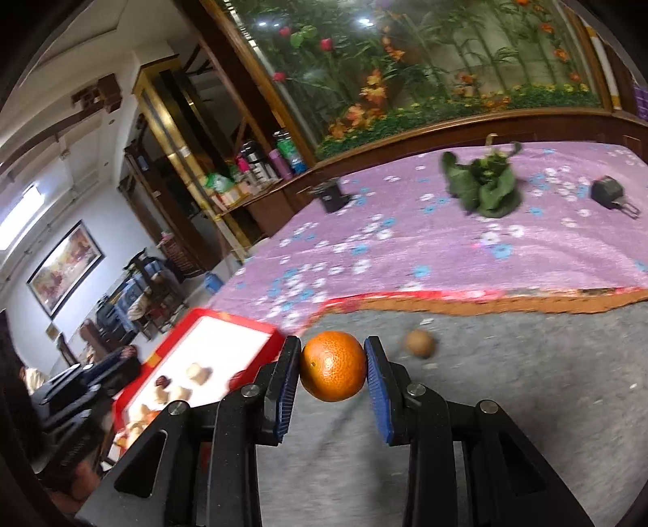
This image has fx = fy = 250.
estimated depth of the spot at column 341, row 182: 692 mm
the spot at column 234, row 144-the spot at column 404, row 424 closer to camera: the spot at column 404, row 424
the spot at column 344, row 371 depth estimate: 102 mm
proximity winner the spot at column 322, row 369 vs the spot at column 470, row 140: the spot at column 322, row 369
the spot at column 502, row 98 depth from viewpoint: 715 mm
